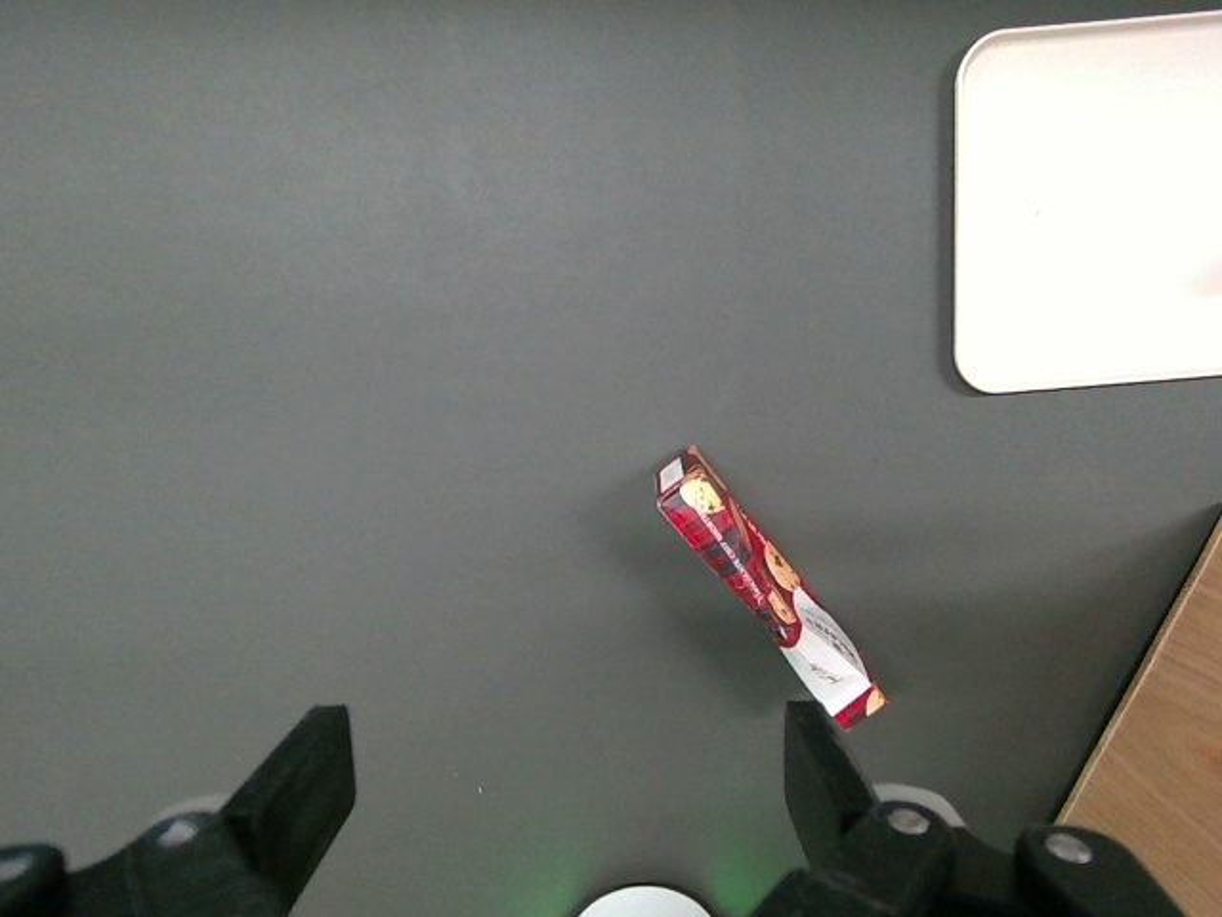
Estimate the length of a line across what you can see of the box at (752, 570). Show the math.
Actual size ~ 23.4 cm
Opposite edges: (667, 465), (868, 713)
Apparent size = sqrt((868 - 667)**2 + (713 - 465)**2) = 319 px
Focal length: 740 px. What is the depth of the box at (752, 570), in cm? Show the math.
Depth = focal length * actual size / apparent size = 740 * 23.4 / 319 = 54.3 cm
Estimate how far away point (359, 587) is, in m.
0.622
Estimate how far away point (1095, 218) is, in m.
0.566
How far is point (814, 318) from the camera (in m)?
0.580
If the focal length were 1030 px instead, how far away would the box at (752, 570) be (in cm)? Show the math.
Depth = focal length * actual size / apparent size = 1030 * 23.4 / 319 = 75.6 cm
